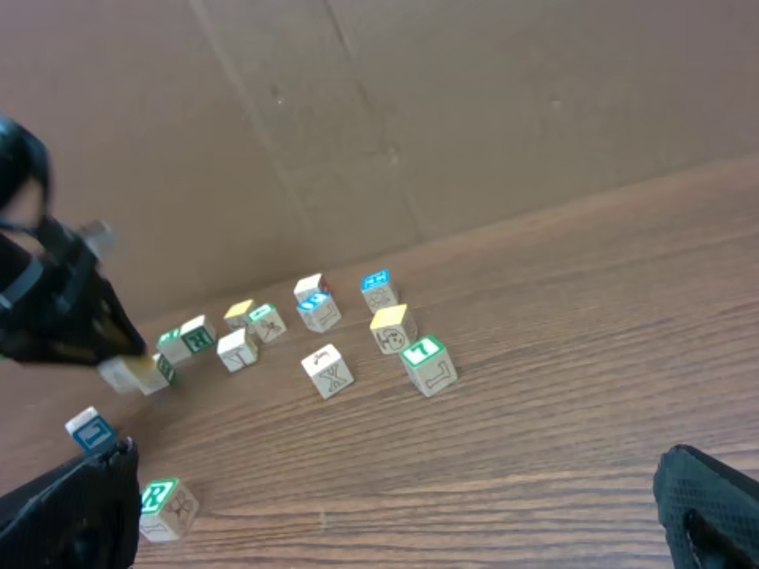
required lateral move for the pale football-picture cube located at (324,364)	left
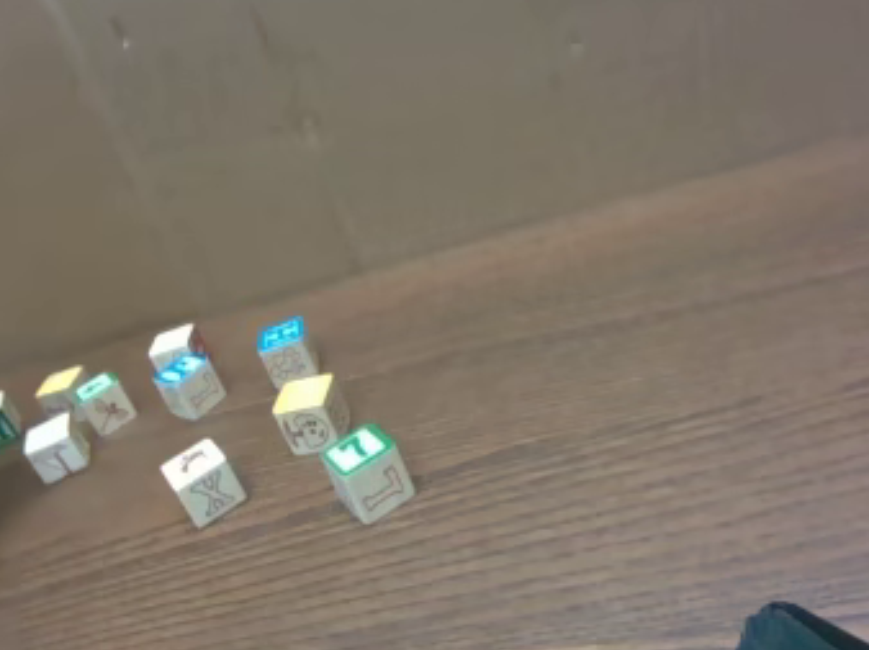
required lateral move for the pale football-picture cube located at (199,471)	left
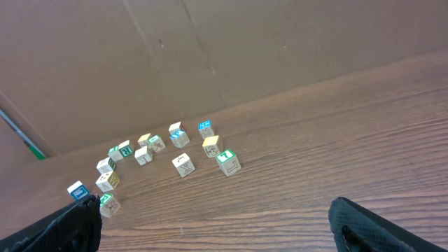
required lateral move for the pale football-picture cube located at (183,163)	left
